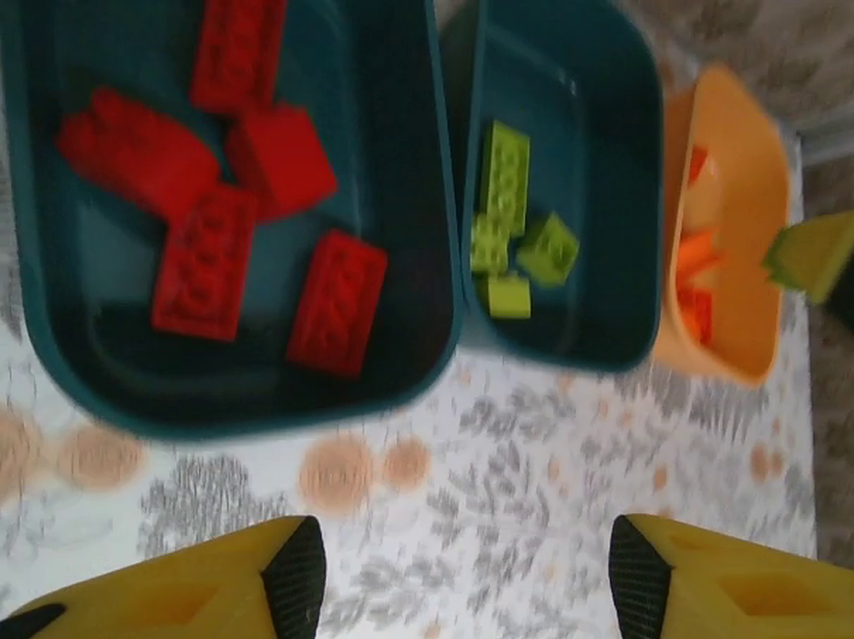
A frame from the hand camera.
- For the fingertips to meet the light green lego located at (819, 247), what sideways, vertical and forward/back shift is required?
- right 5.0 inches, then up 0.7 inches, then forward 4.7 inches
